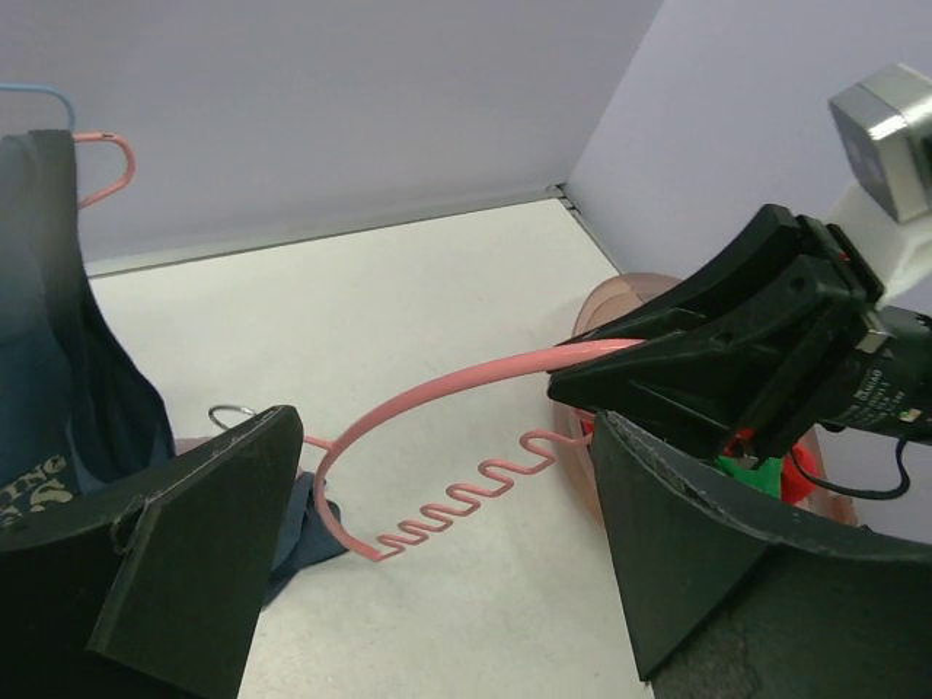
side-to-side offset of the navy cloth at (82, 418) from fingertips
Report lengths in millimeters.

That's 261 millimeters left.

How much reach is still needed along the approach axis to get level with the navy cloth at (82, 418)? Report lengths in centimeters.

About 13.0 centimeters.

